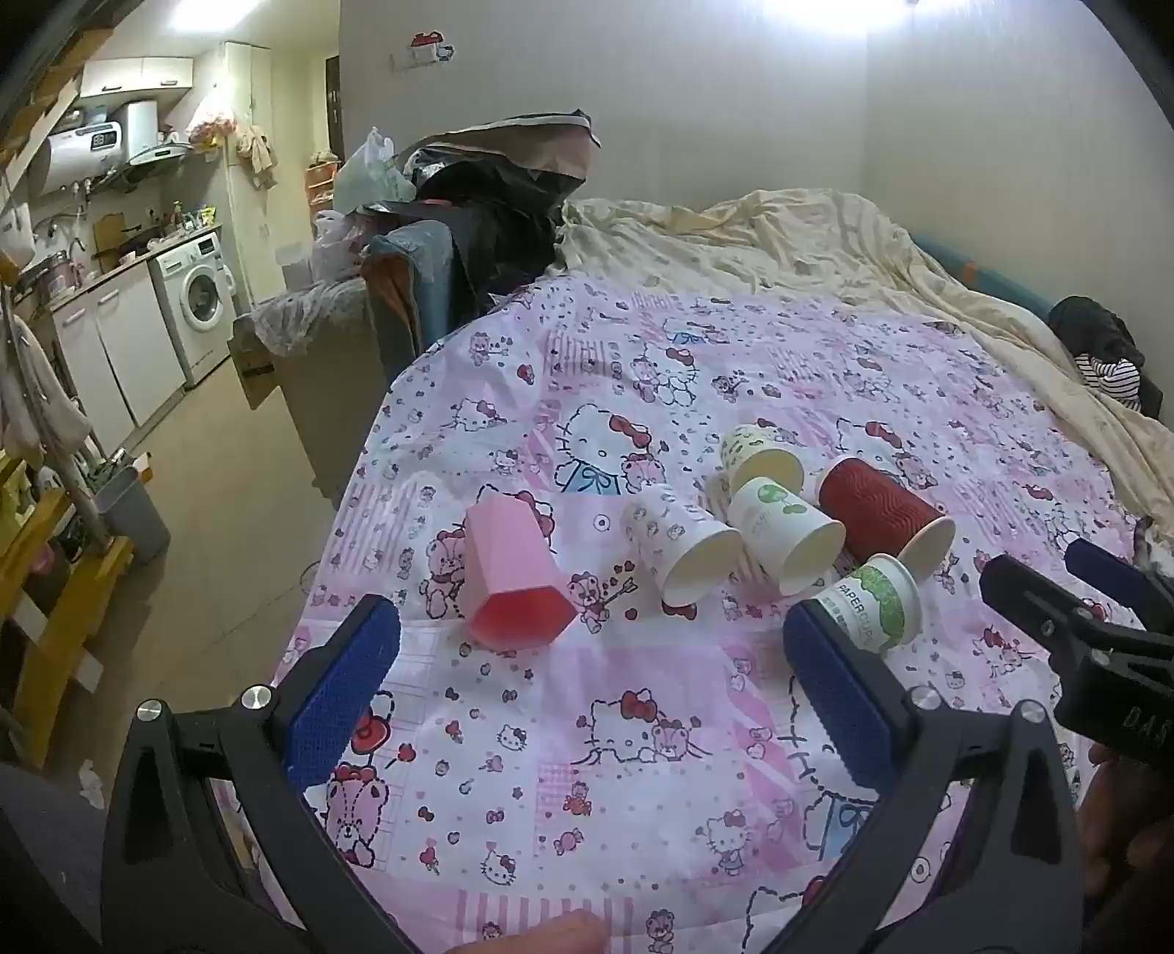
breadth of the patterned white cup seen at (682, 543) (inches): 2.3
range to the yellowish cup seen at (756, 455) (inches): 14.2
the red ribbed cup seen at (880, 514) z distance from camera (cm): 31.2
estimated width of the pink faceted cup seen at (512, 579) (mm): 57
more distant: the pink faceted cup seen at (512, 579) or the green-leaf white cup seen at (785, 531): green-leaf white cup
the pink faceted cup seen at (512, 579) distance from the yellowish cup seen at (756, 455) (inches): 8.9
